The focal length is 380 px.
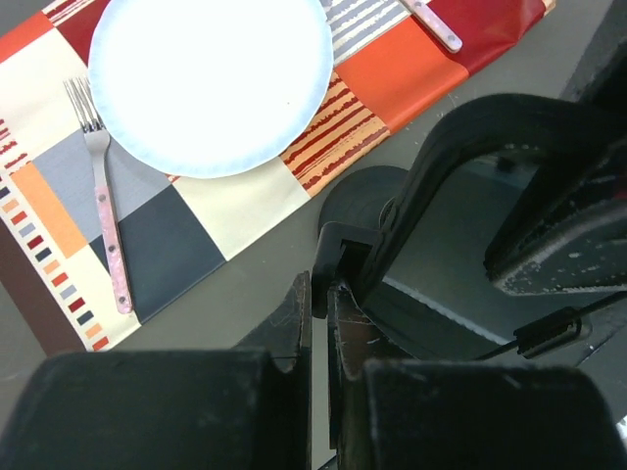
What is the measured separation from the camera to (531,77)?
35.6cm

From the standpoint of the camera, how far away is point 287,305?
0.109 m

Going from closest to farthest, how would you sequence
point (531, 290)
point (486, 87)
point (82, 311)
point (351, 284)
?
point (531, 290)
point (351, 284)
point (82, 311)
point (486, 87)

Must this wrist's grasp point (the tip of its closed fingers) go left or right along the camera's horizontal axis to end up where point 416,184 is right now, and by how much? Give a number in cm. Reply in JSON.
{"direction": "right", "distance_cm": 2.0}

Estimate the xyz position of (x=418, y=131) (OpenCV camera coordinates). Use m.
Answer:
(0.092, -0.096, 0.352)

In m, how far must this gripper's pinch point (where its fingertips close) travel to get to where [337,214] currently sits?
0.189

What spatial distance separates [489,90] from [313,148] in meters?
0.174

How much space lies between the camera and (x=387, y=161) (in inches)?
13.70

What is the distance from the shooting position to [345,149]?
339 millimetres

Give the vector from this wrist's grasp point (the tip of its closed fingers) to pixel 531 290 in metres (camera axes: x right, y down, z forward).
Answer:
(0.057, -0.004, -0.047)

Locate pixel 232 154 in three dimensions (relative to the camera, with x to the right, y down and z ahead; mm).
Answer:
(-71, -67, 315)

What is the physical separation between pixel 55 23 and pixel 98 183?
166 millimetres

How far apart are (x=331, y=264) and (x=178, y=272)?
0.793 ft

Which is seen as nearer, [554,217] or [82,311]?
[554,217]

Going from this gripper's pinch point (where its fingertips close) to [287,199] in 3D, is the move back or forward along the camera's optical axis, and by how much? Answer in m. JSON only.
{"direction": "forward", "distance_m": 0.190}

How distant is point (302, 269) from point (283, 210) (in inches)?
2.17

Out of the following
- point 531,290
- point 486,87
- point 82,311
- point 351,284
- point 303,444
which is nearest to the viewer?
point 303,444

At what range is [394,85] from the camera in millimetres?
352

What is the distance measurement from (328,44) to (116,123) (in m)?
0.189

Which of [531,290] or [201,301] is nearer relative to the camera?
[531,290]

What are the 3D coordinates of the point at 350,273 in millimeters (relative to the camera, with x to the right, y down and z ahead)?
(12, 14, 140)

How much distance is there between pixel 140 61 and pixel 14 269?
21.9 cm

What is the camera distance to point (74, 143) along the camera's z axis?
353mm

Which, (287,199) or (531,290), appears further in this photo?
(287,199)

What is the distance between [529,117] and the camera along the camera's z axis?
0.066 metres

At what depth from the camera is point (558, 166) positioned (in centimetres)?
7.2

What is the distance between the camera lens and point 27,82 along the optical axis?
35.9cm
